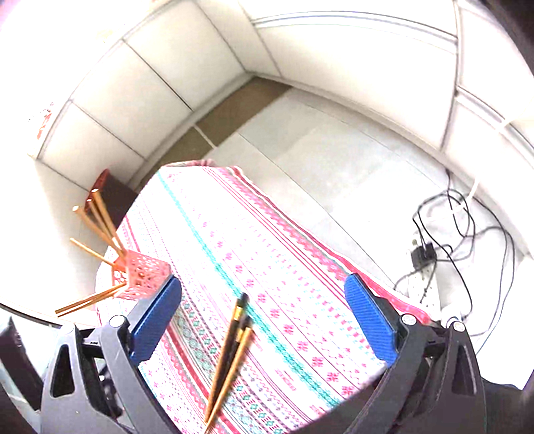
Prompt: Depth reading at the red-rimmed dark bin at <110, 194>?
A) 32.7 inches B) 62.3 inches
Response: A)

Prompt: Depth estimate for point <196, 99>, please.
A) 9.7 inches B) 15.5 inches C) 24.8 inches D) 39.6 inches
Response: D)

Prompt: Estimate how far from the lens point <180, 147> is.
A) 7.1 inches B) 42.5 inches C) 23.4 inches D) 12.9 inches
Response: B)

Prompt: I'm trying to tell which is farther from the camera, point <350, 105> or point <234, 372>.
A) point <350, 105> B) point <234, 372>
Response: A)

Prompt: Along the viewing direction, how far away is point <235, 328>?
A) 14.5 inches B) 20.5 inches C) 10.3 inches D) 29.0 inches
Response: C)

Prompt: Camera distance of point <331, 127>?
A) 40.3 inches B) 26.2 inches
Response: B)

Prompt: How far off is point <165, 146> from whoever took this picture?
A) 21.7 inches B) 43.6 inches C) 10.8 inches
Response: B)

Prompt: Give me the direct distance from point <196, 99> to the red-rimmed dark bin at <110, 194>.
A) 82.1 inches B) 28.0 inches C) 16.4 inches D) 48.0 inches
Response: B)

